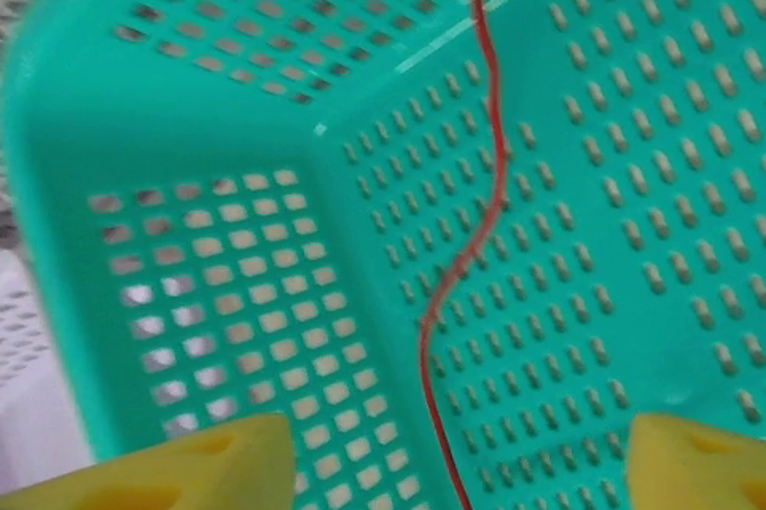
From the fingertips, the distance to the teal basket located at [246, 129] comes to 17.5 cm.
